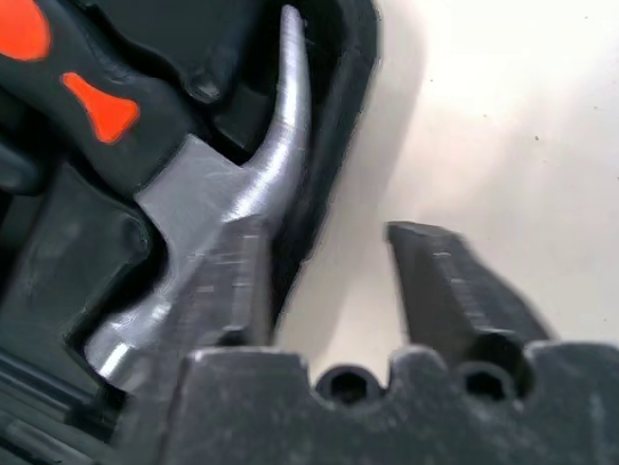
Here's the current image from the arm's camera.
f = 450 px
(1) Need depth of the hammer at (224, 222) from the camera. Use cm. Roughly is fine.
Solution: I'd say 11 centimeters.
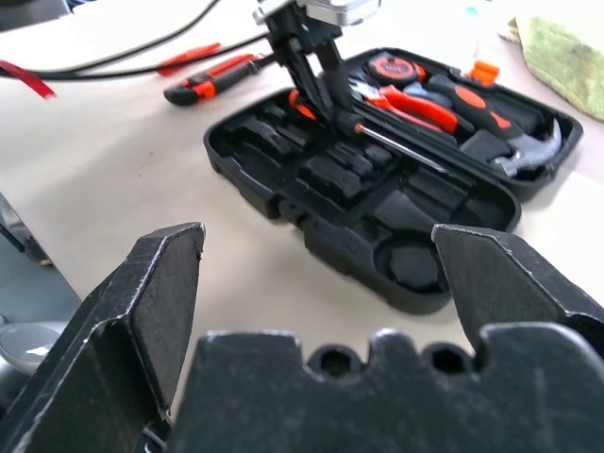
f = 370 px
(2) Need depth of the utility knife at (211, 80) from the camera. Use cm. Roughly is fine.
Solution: I'd say 40 centimeters.
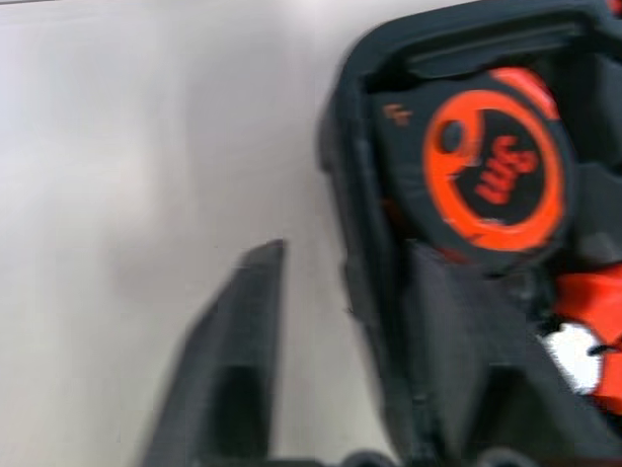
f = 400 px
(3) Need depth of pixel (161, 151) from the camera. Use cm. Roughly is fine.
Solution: I'd say 12 centimeters.
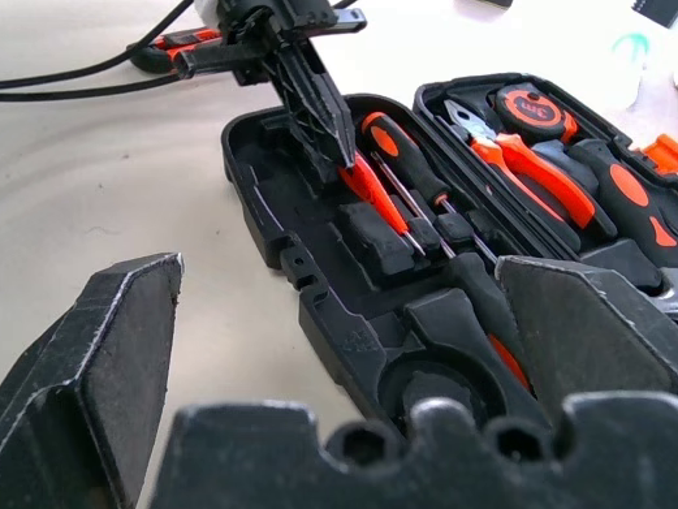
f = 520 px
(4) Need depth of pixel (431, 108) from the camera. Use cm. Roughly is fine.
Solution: I'd say 39 centimeters.
